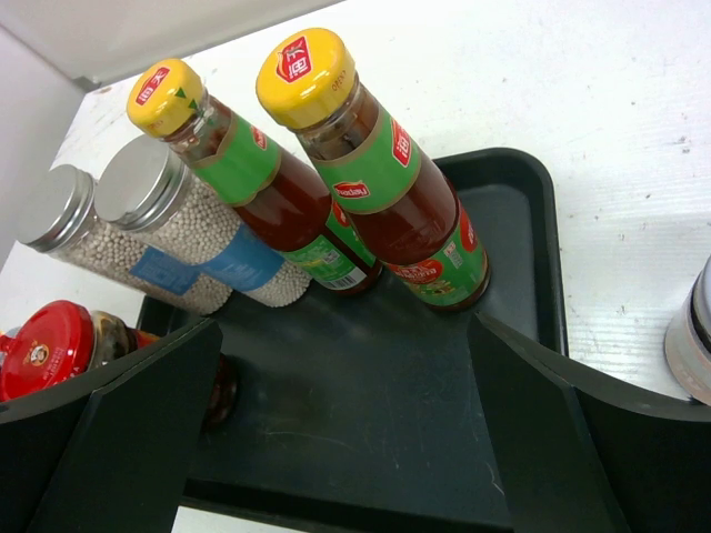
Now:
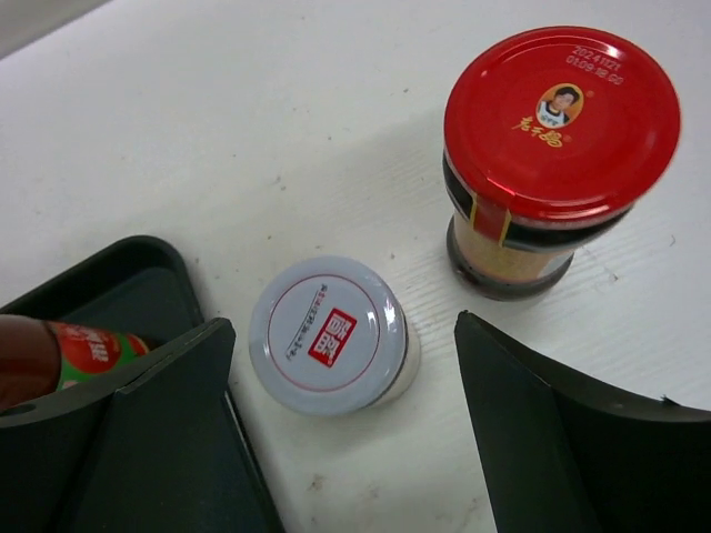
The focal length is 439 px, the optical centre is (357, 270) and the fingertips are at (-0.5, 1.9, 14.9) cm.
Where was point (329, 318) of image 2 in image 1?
out of view
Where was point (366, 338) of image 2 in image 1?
out of view
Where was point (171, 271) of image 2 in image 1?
[524, 195]
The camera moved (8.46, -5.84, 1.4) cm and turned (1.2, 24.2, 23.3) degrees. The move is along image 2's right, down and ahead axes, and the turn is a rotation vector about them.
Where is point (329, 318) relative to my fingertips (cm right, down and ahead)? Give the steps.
Match in image 1: out of view, so can't triangulate
Depth by eye ≈ 16.8 cm
Right of the camera = (x - centre x) × depth / focal length = (329 - 357) × 16.8 / 439 = -1.1 cm
Down from the camera = (y - centre y) × depth / focal length = (318 - 270) × 16.8 / 439 = 1.8 cm
Offset = (right, down, depth) - fingertips = (-1.1, 1.8, 16.8) - (-0.5, 1.9, 14.9) = (-0.6, -0.1, 1.9) cm
If I closed now, would that point be between the fingertips? maybe
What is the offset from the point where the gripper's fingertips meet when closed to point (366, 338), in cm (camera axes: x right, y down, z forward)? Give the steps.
Match in image 1: out of view, so can't triangulate
Depth by eye ≈ 16.3 cm
Right of the camera = (x - centre x) × depth / focal length = (366 - 357) × 16.3 / 439 = 0.3 cm
Down from the camera = (y - centre y) × depth / focal length = (338 - 270) × 16.3 / 439 = 2.5 cm
Offset = (right, down, depth) - fingertips = (0.3, 2.5, 16.3) - (-0.5, 1.9, 14.9) = (0.8, 0.6, 1.4) cm
If I closed now, would that point be between the fingertips? maybe
